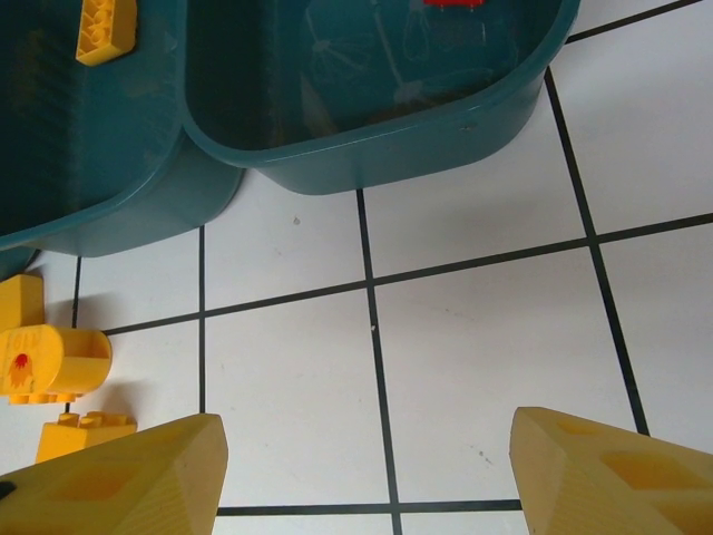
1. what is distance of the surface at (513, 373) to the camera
18.3 centimeters
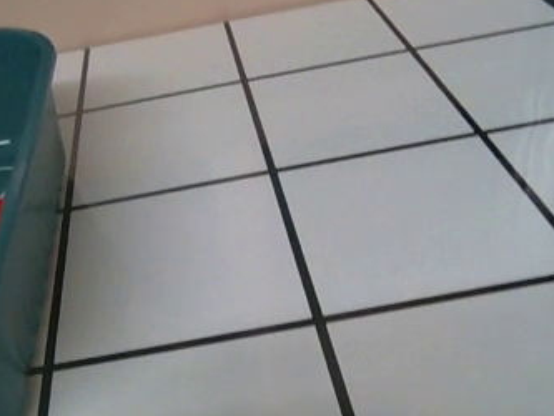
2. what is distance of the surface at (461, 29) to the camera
42.3 centimeters
